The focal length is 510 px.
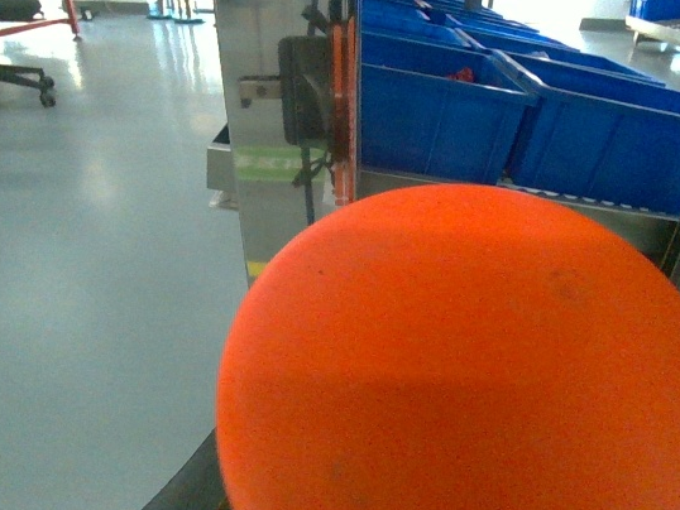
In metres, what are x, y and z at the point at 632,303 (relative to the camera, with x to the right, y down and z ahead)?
(0.042, 0.007, 0.071)

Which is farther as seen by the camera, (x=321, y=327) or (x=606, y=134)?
(x=606, y=134)

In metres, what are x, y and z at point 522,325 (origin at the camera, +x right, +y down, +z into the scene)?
(0.025, 0.010, 0.068)

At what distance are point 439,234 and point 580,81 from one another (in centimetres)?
119.5

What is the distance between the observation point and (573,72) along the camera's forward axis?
3.561ft

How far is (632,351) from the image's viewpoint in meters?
0.066

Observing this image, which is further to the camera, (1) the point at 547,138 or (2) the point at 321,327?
(1) the point at 547,138

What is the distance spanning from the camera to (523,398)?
2.47 inches

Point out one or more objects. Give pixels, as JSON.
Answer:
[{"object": "office chair", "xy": [0, 14]}]

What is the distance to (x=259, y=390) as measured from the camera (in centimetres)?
6.9

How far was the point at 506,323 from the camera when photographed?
68 millimetres

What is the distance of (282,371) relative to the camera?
6.9 centimetres

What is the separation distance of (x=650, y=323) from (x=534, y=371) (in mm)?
19

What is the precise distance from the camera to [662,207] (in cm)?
88.9

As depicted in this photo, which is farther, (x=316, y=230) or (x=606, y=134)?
(x=606, y=134)

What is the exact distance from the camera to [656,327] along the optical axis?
0.068 meters

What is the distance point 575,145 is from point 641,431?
2.845 feet

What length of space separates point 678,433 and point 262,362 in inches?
2.13
